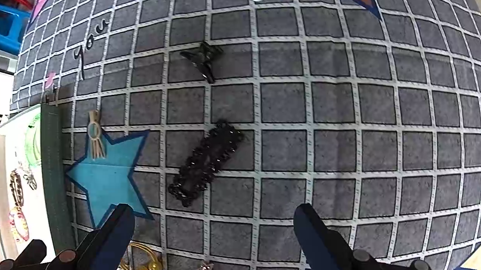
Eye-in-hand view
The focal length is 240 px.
Does a 6.4 centimeters opening suffice to grasp the black beaded hair clip at (222, 140) across its width?
1) No
2) Yes
2)
Now determine: the blue star at (107, 181) or the grey checked cloth at (368, 119), which is farther from the camera?
1) the grey checked cloth
2) the blue star
2)
How long is the black beaded hair clip at (222, 140) in actual size?
1) 13.5 centimeters
2) 7.8 centimeters
2)
How far back from the lens is the black beaded hair clip at (222, 140)?
1) 19.4 centimeters
2) 40.4 centimeters
1)
Tell me how far it is between the blue star at (107, 181) and the black beaded hair clip at (222, 140).
1) 2.8 centimeters
2) 13.3 centimeters
3) 1.3 centimeters
4) 6.1 centimeters
2)
